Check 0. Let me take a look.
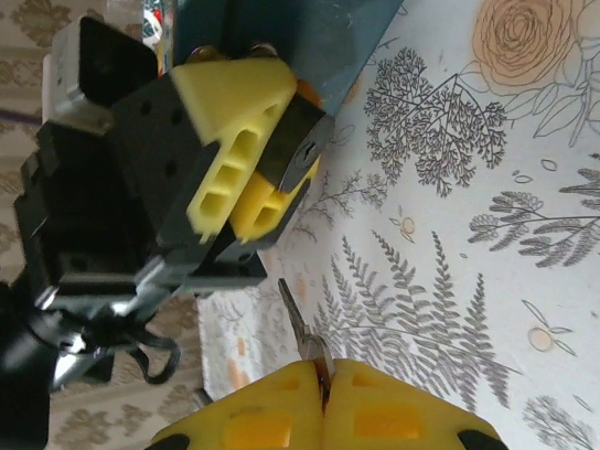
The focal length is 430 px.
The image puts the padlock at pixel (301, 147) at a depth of 6 inches.
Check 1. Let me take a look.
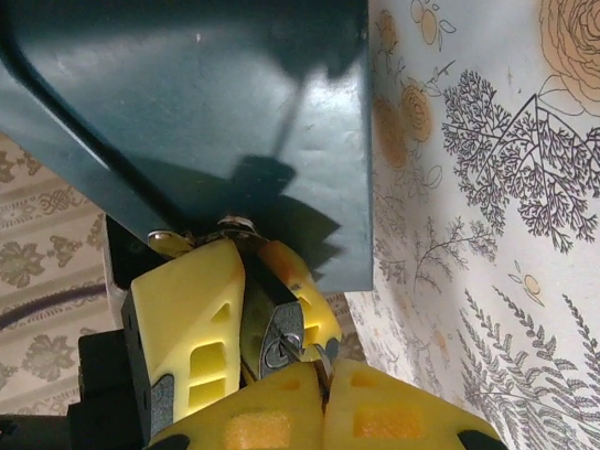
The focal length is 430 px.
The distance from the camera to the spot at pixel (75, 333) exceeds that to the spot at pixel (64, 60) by 22 inches.
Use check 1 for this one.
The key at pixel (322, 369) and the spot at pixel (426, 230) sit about 6 inches from each other.
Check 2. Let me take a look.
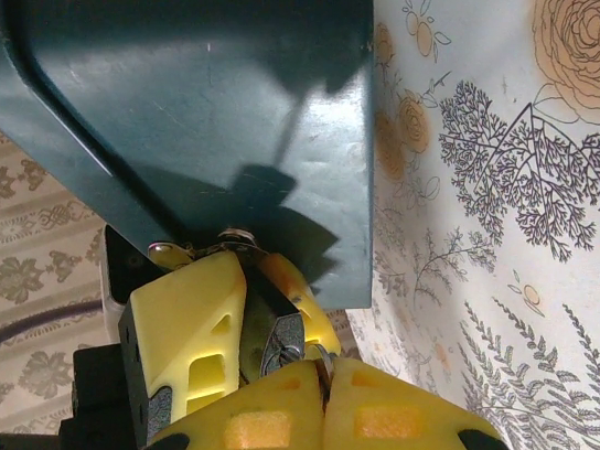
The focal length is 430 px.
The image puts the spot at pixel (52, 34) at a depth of 3 inches.
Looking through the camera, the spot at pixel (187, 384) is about 5 inches away.
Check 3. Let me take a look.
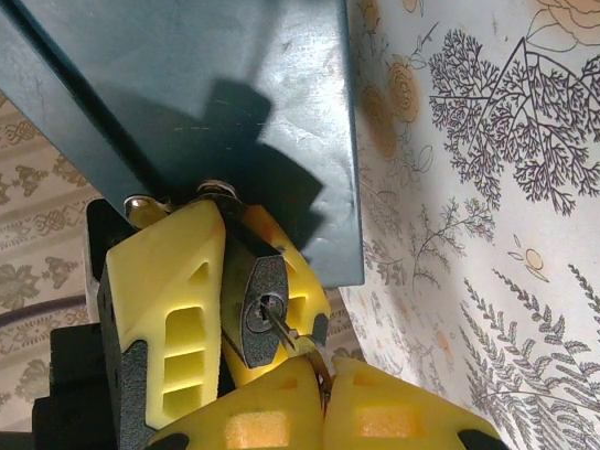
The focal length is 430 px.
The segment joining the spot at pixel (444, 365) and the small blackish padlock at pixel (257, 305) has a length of 8 inches.
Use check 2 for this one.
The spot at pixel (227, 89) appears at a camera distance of 3 inches.
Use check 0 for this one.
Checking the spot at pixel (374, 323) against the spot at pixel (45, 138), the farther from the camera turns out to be the spot at pixel (374, 323).
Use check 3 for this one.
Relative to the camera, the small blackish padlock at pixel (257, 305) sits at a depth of 4 inches.
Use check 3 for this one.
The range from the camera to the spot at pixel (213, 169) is 5 inches.
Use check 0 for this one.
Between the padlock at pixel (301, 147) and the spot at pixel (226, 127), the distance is 1 inch.
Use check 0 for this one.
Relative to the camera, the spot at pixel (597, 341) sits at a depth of 5 inches.
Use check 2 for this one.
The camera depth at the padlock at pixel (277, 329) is 4 inches.
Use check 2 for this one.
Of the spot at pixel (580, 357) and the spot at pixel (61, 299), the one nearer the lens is the spot at pixel (580, 357).
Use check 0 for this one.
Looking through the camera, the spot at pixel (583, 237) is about 5 inches away.
